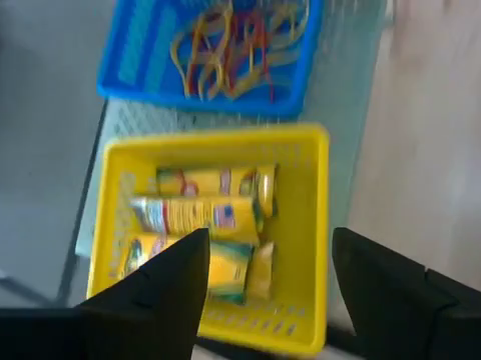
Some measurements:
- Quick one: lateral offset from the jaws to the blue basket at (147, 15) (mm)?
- 99 mm to the left.
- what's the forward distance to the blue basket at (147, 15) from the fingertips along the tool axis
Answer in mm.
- 234 mm.
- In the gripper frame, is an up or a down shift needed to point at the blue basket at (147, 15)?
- Up.
